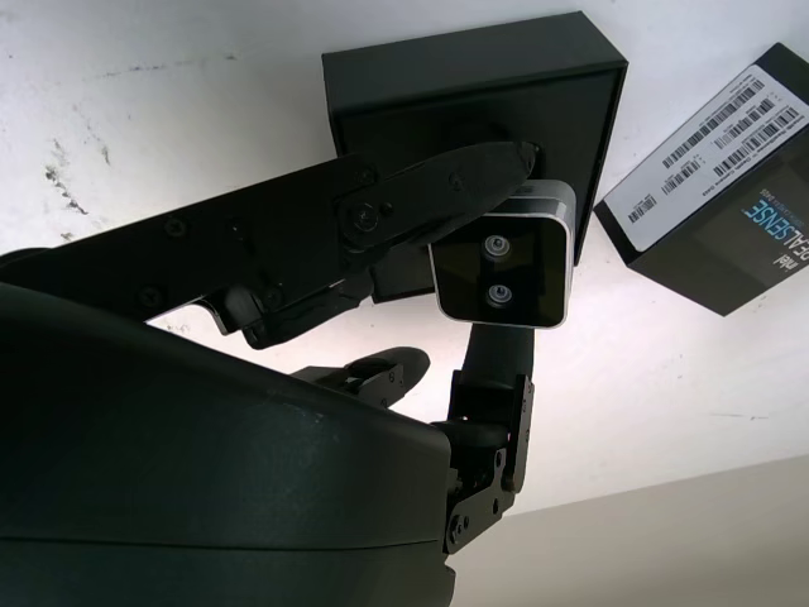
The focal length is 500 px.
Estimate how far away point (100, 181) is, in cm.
18.4
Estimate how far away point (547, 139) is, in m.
0.15
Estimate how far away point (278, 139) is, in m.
0.18
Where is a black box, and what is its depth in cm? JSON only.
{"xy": [540, 81], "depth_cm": 13.9}
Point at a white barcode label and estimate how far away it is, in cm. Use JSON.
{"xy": [756, 113], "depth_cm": 18.4}
